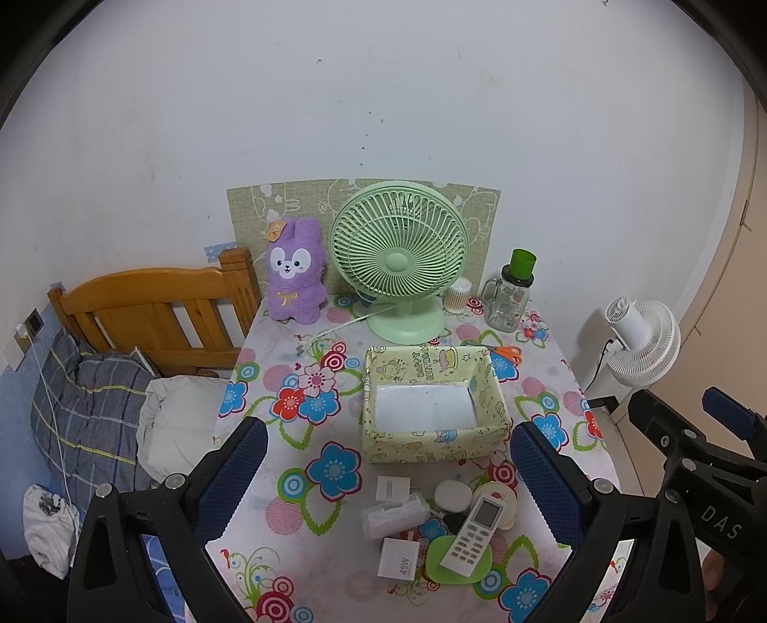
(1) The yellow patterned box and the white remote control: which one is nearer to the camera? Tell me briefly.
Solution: The white remote control is nearer the lens.
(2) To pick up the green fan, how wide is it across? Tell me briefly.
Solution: The green fan: about 21.5 centimetres.
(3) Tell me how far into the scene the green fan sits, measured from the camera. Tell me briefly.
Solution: About 40.0 centimetres.
